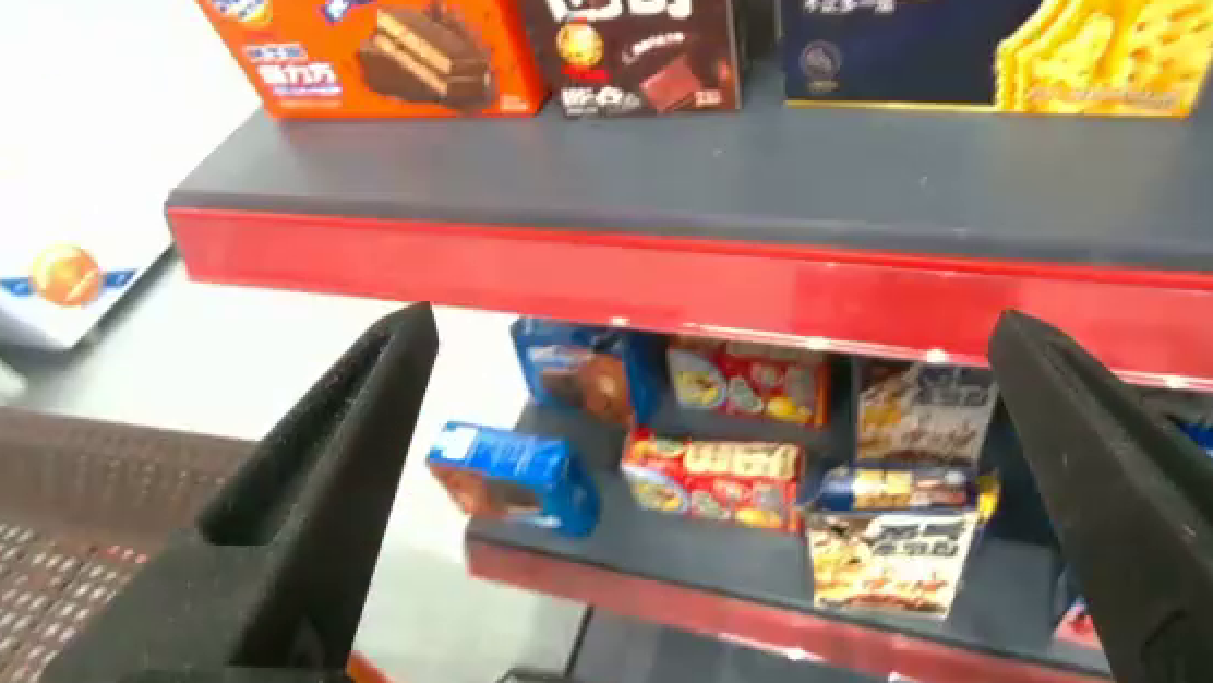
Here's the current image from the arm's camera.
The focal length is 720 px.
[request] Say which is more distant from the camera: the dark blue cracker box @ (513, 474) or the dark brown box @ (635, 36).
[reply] dark blue cracker box
